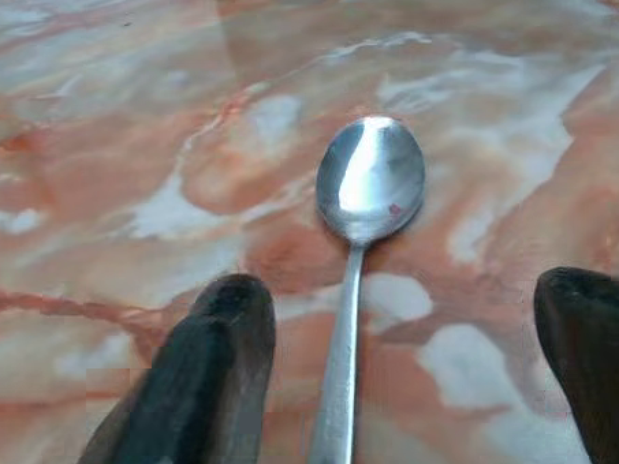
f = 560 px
Q: Checking: how far is point (44, 321) from the metal spoon @ (368, 179)? A rough figure will do.
A: 114 millimeters
Q: Checking: how far is point (301, 210) from point (414, 171)? A rough figure will do.
A: 44 millimeters
Q: Checking: how far is point (73, 120) from point (248, 66)? A rough figure will do.
A: 100 millimeters
Q: Checking: how far is point (454, 11) from point (219, 329)? A rough figure will do.
A: 321 millimeters
Q: What's the distance from my viewpoint to the metal spoon @ (368, 179)? A rough figure will do.
A: 181 millimeters
